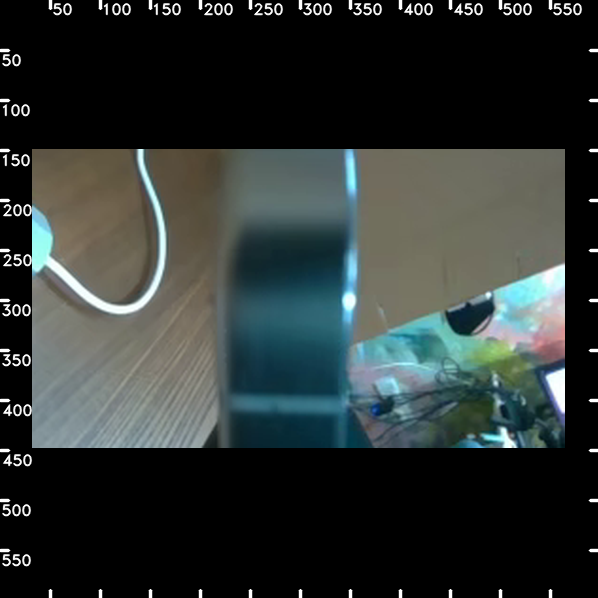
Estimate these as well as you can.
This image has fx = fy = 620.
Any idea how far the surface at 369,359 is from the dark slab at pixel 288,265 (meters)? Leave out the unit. 2.742
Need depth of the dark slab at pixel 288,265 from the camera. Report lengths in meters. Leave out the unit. 0.050
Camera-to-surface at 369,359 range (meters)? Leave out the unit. 2.762
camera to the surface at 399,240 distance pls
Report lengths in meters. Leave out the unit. 0.977
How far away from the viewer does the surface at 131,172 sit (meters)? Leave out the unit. 0.707
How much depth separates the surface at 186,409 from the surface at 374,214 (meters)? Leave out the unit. 0.306
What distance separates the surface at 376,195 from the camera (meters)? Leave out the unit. 0.948
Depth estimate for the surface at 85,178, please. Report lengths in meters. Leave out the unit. 0.628
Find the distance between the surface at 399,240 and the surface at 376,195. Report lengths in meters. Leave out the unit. 0.083
